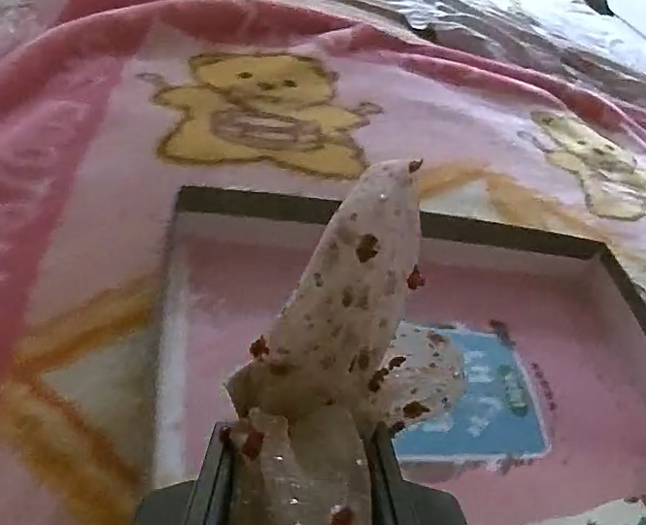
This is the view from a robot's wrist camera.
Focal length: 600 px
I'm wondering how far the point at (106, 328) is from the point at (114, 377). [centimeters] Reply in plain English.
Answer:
About 3.0 cm, straight-line.
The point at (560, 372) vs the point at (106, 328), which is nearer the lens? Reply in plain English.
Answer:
The point at (106, 328), it seems.
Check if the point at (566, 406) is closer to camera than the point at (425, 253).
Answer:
yes
